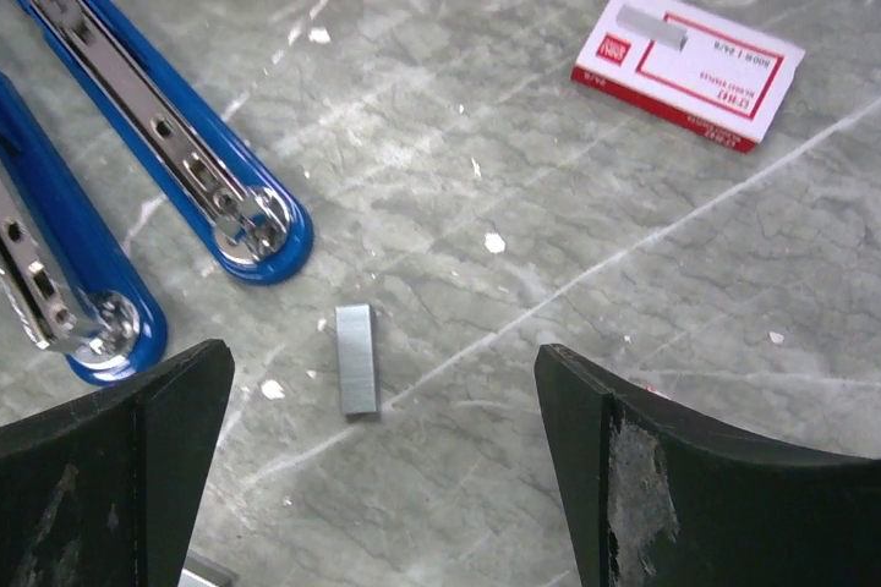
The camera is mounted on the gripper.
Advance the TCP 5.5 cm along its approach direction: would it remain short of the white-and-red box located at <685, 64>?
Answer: yep
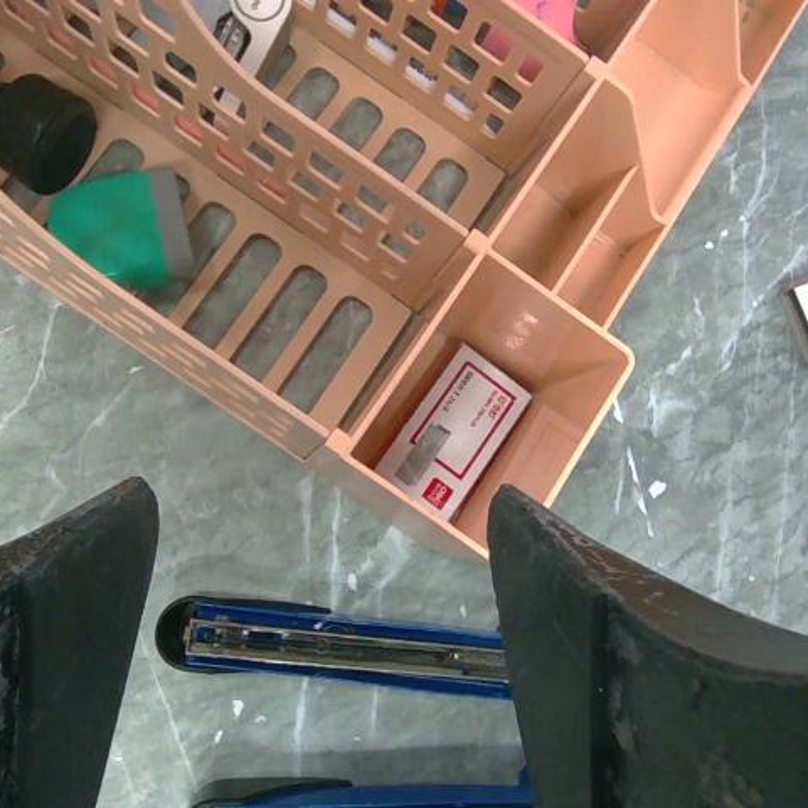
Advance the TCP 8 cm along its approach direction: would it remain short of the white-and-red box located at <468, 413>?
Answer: yep
